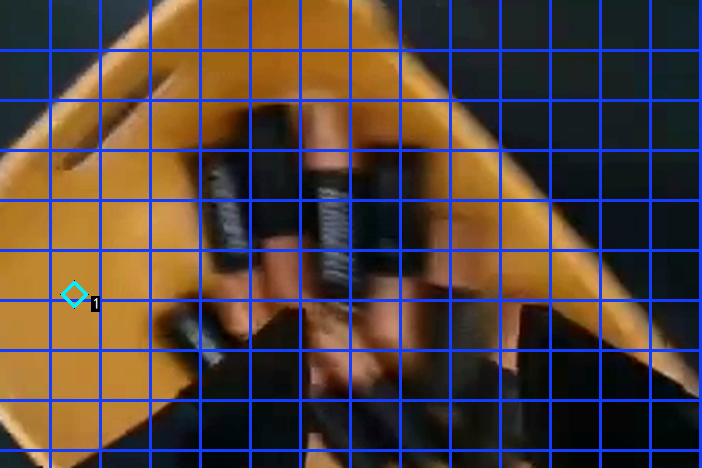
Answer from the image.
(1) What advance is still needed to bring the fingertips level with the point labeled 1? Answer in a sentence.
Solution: Projected onto the approach axis, the distance from the fingertips to the point labeled 1 comes to 3.9 cm.
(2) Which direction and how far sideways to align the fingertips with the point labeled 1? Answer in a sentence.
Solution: Centering the tool tip on the point labeled 1 calls for a sideways translation of 7.2 cm to the left.
